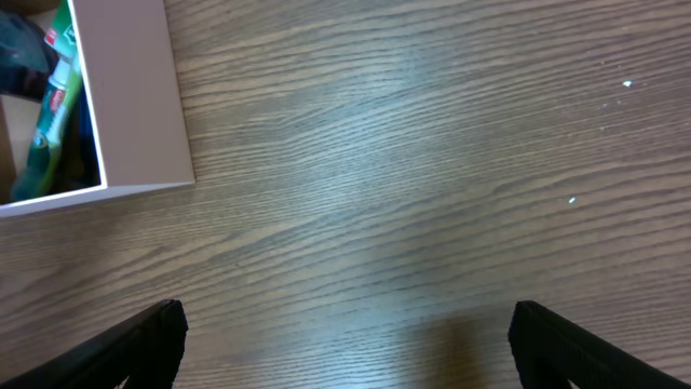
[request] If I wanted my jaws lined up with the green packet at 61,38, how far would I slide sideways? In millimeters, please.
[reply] 238 left
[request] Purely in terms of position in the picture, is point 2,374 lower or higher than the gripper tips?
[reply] lower
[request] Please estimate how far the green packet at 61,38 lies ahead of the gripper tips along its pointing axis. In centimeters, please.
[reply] 24.5
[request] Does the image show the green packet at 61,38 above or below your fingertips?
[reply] above
